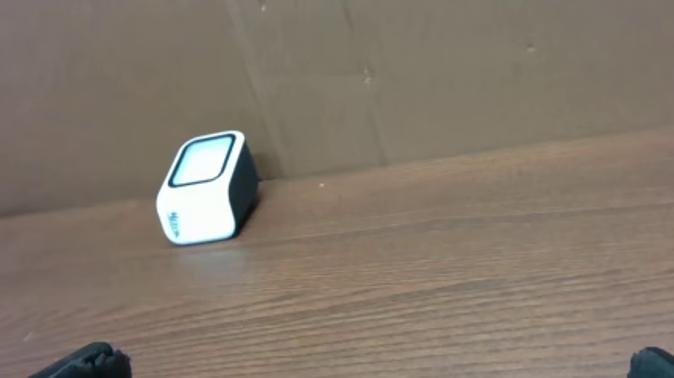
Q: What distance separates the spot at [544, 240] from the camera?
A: ~414 millimeters
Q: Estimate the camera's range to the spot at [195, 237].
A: ~588 millimeters
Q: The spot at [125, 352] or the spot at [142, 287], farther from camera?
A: the spot at [142, 287]
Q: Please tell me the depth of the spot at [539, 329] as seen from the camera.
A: ~330 millimeters
